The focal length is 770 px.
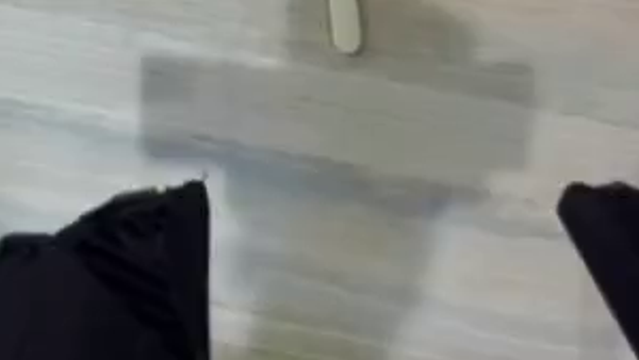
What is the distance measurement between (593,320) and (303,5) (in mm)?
225

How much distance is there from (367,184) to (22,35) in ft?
0.619

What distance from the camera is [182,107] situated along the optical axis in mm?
383

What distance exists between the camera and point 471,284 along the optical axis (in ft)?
1.385

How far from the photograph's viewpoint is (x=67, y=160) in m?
0.384

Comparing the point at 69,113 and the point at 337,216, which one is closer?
the point at 69,113

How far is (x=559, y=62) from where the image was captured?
396mm

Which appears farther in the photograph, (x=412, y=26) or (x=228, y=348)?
(x=228, y=348)

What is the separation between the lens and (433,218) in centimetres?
41.0

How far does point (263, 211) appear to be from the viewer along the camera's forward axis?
0.401 metres

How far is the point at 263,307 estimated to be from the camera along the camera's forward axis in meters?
0.415

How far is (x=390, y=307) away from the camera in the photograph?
0.421 m

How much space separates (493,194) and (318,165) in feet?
0.294

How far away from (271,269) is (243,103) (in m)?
0.089

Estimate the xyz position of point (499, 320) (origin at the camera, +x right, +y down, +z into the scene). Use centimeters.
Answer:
(9.3, 7.3, 42.9)

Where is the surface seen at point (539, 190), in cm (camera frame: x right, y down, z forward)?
(10.9, 0.5, 41.2)

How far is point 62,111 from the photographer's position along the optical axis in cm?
37.7

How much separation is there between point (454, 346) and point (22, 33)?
0.910 feet

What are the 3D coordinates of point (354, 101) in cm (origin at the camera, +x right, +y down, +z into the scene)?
(1.7, -3.9, 39.0)

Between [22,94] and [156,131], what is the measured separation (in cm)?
7.0
